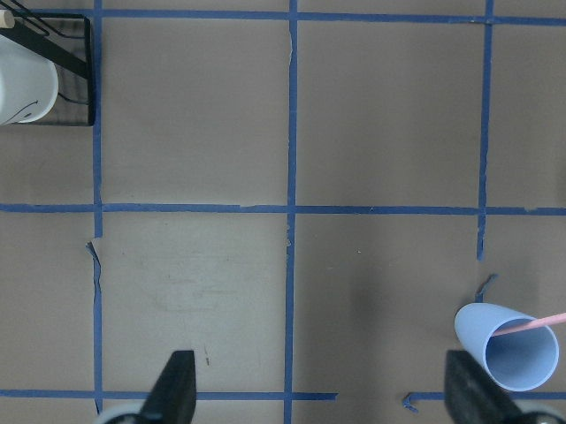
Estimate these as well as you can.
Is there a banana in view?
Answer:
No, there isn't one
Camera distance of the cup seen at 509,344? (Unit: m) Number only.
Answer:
0.482
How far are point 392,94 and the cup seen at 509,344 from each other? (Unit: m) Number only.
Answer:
0.333
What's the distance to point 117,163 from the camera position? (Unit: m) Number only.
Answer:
0.510
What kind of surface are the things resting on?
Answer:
A flat grey surface with blue lines in a grid
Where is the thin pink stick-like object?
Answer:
Partly inside the light blue cup
